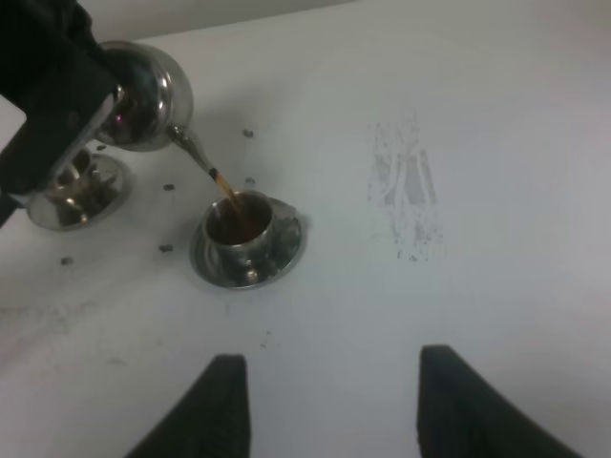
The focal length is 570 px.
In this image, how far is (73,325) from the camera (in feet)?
1.484

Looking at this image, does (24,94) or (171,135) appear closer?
(24,94)

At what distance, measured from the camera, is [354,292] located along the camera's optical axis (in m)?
0.429

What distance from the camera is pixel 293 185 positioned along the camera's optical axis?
1.672 ft

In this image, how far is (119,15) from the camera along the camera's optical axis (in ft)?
2.354

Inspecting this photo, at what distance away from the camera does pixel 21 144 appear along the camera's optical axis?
29.6cm

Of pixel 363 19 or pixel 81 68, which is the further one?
pixel 363 19

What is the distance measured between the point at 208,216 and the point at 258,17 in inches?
14.81

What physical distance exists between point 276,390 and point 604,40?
0.463m

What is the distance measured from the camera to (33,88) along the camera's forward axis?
29.9 centimetres

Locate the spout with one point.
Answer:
(194, 148)

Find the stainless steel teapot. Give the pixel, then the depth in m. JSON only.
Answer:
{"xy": [145, 93], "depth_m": 0.355}

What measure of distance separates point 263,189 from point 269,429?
218 mm

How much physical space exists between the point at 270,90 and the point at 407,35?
0.527ft

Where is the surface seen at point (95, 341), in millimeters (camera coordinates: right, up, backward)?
(-158, -82, -440)

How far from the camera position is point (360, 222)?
1.544 ft

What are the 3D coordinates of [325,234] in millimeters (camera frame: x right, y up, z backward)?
(17, -1, -468)

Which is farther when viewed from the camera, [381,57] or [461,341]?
[381,57]

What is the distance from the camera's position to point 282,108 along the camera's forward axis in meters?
0.581
